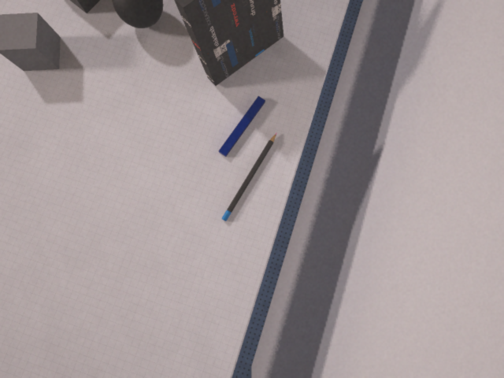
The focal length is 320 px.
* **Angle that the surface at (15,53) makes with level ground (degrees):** 90
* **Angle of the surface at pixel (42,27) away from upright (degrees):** 0
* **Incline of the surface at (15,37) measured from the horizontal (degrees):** 0
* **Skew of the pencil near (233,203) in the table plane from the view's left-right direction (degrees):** 59
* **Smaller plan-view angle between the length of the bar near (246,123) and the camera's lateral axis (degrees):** 56
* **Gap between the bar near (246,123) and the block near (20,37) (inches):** 10
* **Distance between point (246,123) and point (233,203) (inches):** 4
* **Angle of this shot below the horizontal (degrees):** 81
